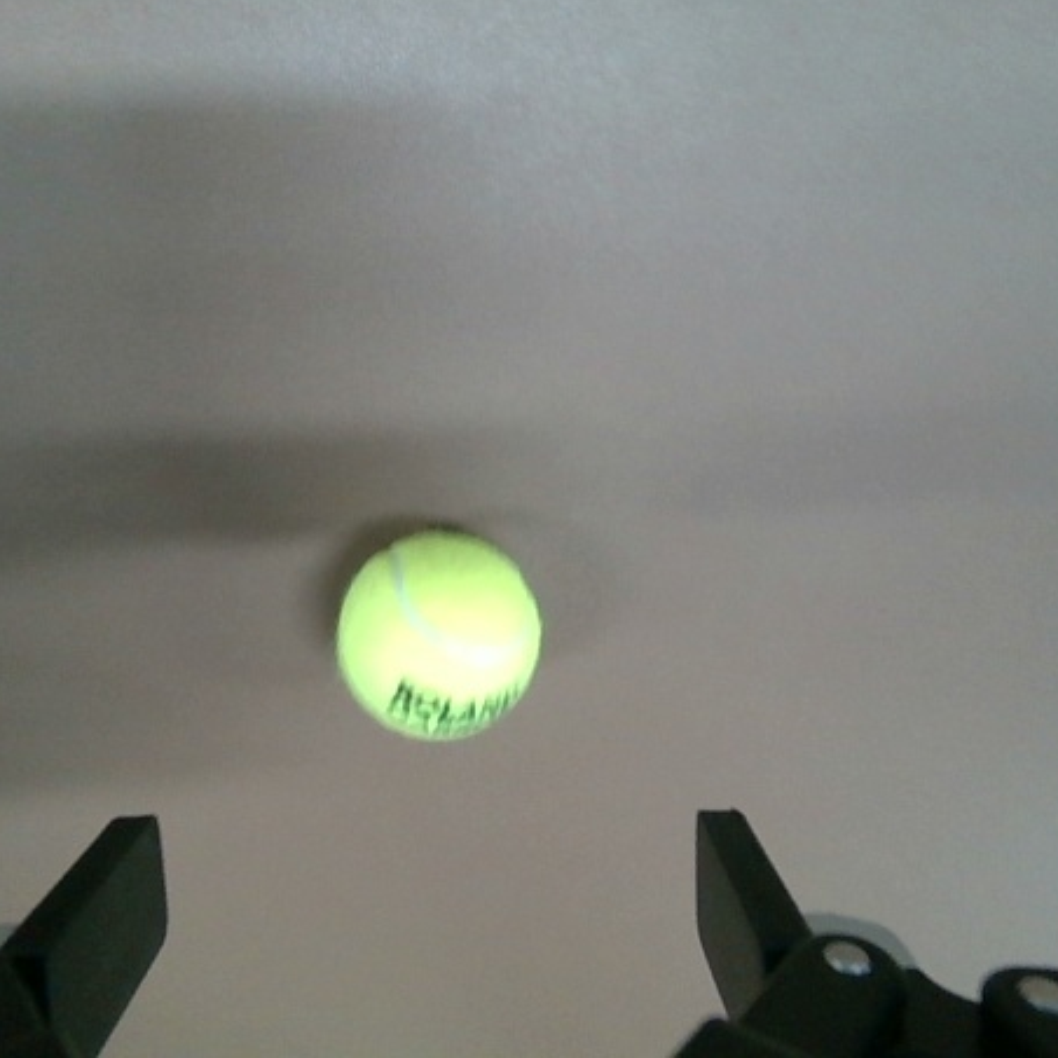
Q: Looking at the picture, what's the actual width of the bright yellow-green tennis ball?
A: About 66 mm, judging by the image.
